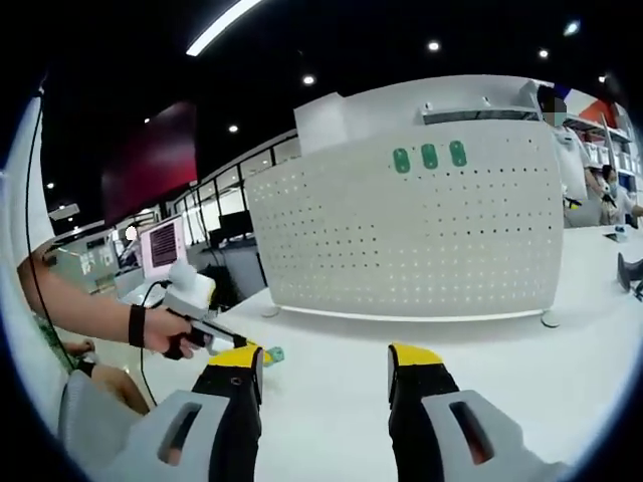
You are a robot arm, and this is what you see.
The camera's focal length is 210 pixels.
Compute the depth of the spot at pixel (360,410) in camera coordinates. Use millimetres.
220mm
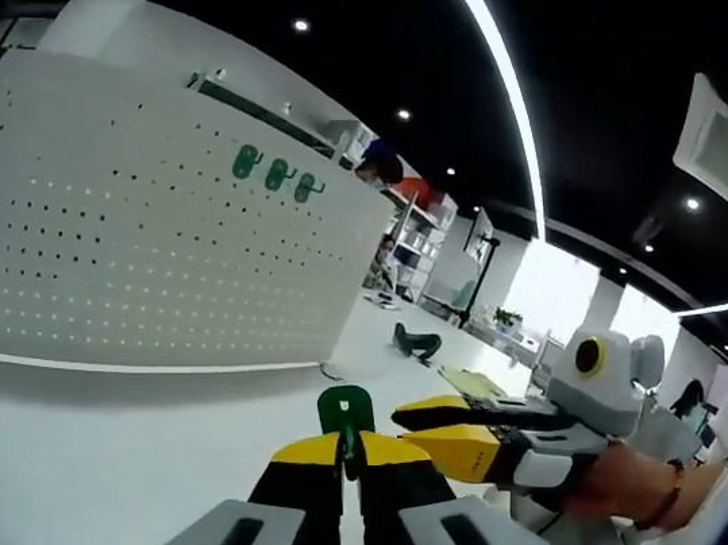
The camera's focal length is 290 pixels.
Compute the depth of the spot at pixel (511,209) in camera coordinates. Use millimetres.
4706mm
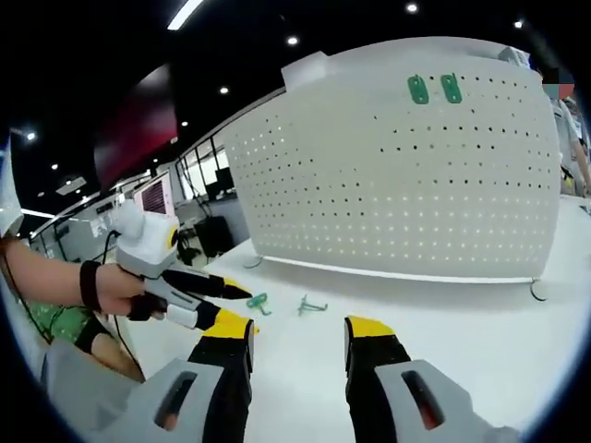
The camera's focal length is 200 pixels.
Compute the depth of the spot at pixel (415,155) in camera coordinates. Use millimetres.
233mm
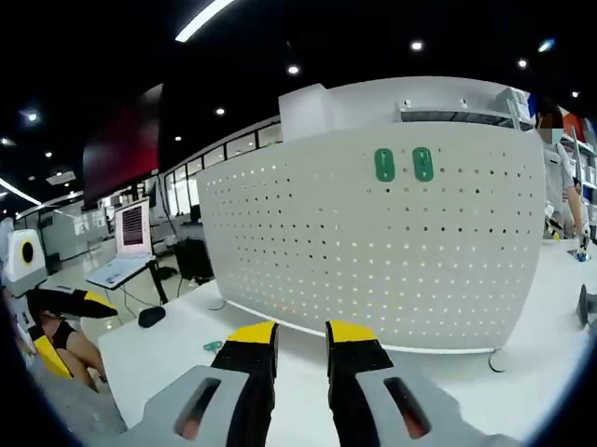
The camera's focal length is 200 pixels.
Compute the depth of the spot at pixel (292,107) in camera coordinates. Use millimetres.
2498mm
